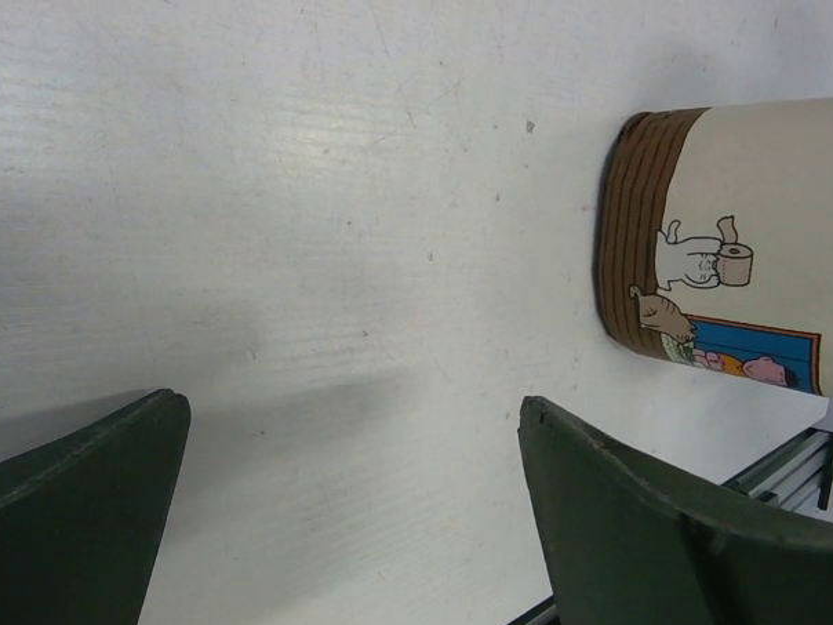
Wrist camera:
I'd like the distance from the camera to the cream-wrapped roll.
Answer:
Approximately 0.21 metres.
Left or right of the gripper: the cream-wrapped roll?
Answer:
From what I can see, right.
